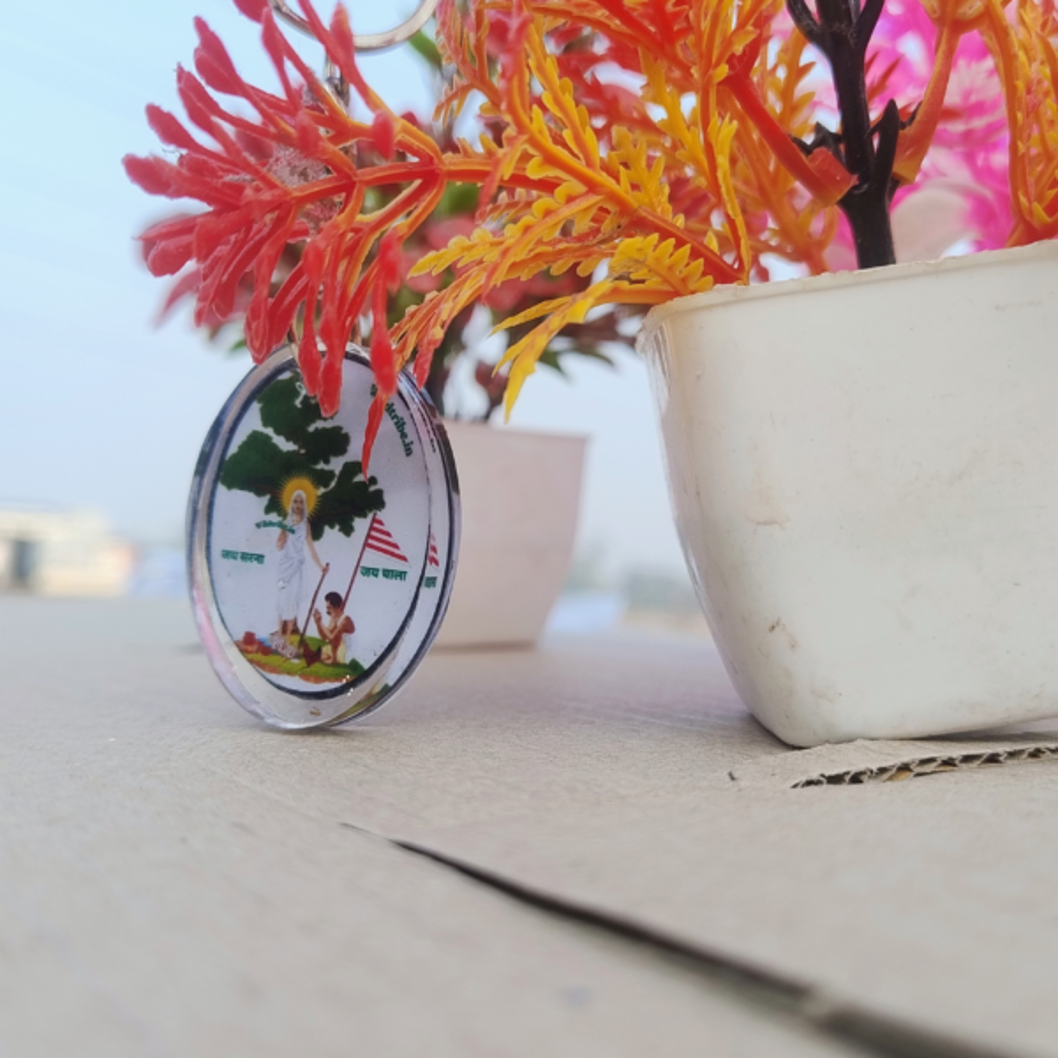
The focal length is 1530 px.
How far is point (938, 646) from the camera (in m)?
0.19
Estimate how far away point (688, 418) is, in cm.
19.7
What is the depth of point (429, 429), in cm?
20.4
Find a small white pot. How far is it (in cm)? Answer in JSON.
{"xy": [510, 531], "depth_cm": 32.4}
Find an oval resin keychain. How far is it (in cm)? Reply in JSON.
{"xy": [321, 545], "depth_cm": 21.0}
